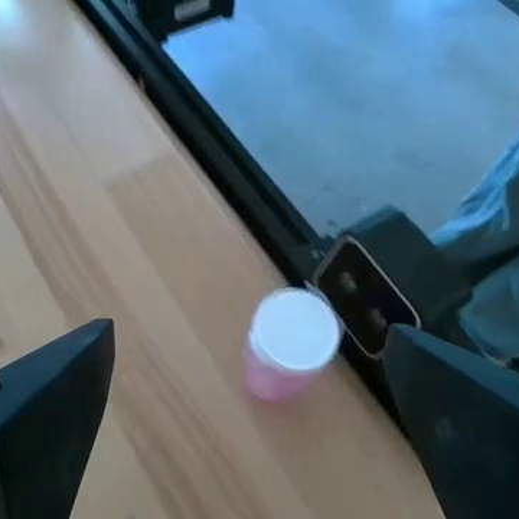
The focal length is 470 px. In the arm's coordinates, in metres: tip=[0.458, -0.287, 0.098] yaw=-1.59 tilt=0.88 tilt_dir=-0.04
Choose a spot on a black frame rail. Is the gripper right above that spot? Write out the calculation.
Black frame rail: pixel (234, 173)
Going straight down, the gripper lands at: (229, 428)
Error right in the image ≈ 0.005 m
Error up in the image ≈ 0.131 m
Image right, in the arm's axes = (cos(yaw), sin(yaw)) = (cos(-1.59), sin(-1.59)) = (-0.019, -1.000)
Image up, in the arm's axes = (-sin(yaw), cos(yaw)) = (1.000, -0.019)
Move = error right · image right + error up · image up = 0.005 · (-0.019, -1.000) + 0.131 · (1.000, -0.019) = (0.131, -0.007) m
Goal = tip + move = (0.458, -0.287) + (0.131, -0.007) = (0.589, -0.294) m
Length of the move = √(0.131² + (-0.007)²) = 0.131 m
Lined up (within 0.02 m)? 0.131 ≥ 0.02, so no
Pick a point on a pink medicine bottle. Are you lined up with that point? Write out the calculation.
Pink medicine bottle: pixel (291, 343)
Going straight down, the gripper lands at: (229, 428)
Error right in the image ≈ 0.017 m
Error up in the image ≈ 0.013 m
Image right, in the arm's axes = (cos(yaw), sin(yaw)) = (cos(-1.59), sin(-1.59)) = (-0.019, -1.000)
Image up, in the arm's axes = (-sin(yaw), cos(yaw)) = (1.000, -0.019)
Move = error right · image right + error up · image up = 0.017 · (-0.019, -1.000) + 0.013 · (1.000, -0.019) = (0.013, -0.017) m
Goal = tip + move = (0.458, -0.287) + (0.013, -0.017) = (0.471, -0.304) m
Length of the move = √(0.013² + (-0.017)²) = 0.021 m
Lined up (within 0.02 m)? 0.021 ≥ 0.02, so no
